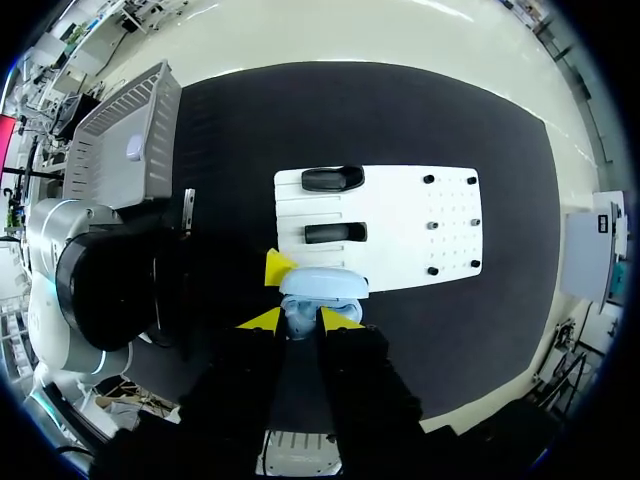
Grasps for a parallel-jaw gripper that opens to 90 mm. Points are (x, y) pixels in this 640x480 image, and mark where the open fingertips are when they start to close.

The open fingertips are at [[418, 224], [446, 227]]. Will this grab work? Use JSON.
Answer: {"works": true}

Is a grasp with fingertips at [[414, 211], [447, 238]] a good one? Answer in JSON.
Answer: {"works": true}

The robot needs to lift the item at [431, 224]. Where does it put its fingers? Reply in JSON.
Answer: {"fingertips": [[432, 239], [433, 213]]}

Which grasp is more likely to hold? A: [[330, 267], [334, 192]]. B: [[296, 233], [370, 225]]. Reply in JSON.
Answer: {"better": "B", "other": "blocked"}

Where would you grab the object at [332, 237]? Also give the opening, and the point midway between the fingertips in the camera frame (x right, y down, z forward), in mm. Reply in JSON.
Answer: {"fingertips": [[333, 213], [335, 250]], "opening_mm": 43, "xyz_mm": [30, -2, 242]}

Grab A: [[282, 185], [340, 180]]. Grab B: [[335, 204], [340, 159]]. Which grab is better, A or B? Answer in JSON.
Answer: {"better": "B", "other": "finger_hits_object"}

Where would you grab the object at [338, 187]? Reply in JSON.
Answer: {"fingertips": [[330, 163], [332, 202]]}

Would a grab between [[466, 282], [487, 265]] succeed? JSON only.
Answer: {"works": false, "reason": "misses"}

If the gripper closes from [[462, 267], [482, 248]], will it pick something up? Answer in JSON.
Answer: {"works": false, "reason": "slips"}

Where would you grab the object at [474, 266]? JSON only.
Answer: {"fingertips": [[472, 252], [476, 272]]}

